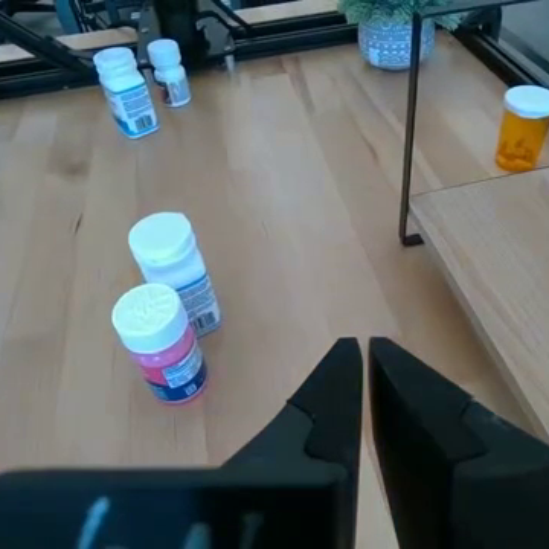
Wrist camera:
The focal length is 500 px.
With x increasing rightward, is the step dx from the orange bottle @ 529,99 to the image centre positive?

no

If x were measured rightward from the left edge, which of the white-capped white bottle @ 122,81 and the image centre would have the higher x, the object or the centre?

the centre

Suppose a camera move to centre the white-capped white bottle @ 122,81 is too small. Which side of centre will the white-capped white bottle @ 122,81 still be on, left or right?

left

